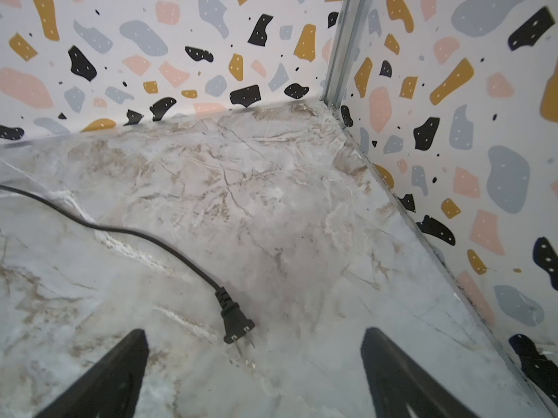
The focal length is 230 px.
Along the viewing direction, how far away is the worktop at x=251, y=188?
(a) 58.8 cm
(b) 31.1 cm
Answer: b
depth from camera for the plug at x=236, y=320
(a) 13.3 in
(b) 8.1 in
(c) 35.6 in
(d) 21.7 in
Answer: b
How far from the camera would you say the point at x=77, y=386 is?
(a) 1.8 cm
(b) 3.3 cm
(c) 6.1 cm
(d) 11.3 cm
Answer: c
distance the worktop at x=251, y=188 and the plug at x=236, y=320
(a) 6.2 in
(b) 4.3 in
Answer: a
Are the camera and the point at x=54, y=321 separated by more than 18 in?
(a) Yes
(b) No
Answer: b
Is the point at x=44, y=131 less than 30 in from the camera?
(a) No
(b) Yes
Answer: b
